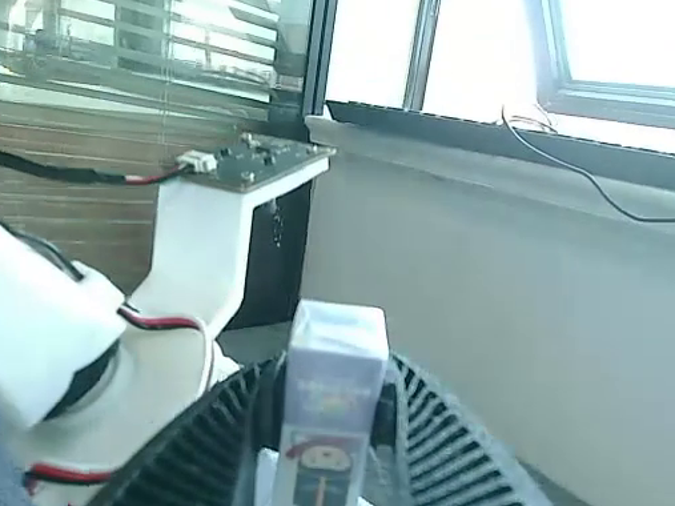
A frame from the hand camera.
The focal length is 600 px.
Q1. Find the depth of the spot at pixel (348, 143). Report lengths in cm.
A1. 69.4 centimeters.

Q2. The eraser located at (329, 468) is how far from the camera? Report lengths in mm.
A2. 119 millimeters.

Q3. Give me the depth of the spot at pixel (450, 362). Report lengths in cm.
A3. 62.3 centimeters.

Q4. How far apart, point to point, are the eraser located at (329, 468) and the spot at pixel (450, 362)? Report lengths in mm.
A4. 523 millimeters.

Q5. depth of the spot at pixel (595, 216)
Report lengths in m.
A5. 0.486 meters.

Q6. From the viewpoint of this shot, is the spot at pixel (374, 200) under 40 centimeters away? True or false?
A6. False.

